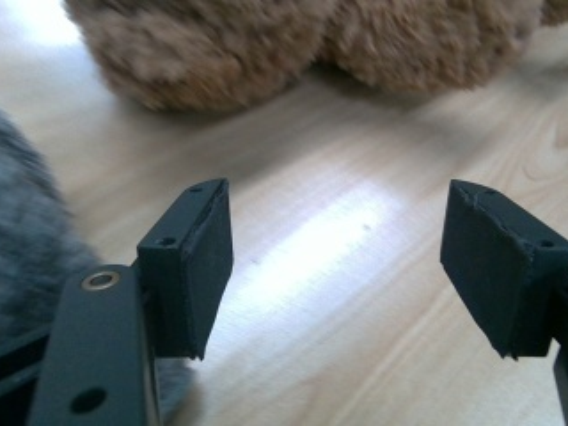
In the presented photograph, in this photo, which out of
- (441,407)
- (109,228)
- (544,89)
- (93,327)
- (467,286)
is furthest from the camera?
(544,89)

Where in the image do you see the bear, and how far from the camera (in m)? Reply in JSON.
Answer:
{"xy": [293, 45], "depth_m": 0.185}

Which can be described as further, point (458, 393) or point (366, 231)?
point (366, 231)

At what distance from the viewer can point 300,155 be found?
0.206 meters

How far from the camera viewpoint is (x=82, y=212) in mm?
176

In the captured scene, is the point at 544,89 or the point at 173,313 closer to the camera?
the point at 173,313

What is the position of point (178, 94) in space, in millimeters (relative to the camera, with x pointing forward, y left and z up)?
(190, 50, 57)

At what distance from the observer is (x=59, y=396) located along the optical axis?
5.2 cm

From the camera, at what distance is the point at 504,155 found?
0.729 feet

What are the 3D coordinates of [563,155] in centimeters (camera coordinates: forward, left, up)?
(22.8, -17.6, 3.6)

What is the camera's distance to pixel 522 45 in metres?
0.185

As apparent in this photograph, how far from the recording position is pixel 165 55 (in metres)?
0.177

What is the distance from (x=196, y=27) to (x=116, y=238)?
3.87 inches

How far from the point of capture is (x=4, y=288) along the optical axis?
10.9 centimetres

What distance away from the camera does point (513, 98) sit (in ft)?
0.839

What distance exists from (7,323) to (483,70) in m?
0.221

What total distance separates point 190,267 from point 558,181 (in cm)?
22.7

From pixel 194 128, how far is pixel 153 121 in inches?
0.86
